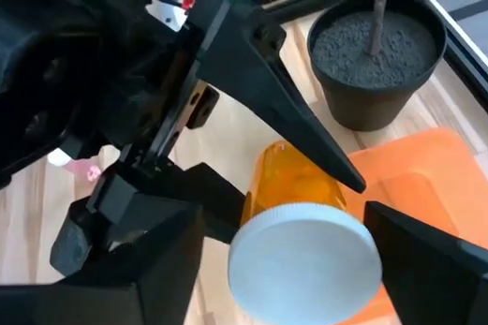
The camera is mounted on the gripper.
(1) left or right for the orange tub at column 451, row 202
Solution: Right.
(2) Teleop check — nudging the hand 7.4 centimeters forward, would it still be short of the orange tub at column 451, row 202?
Solution: Yes.
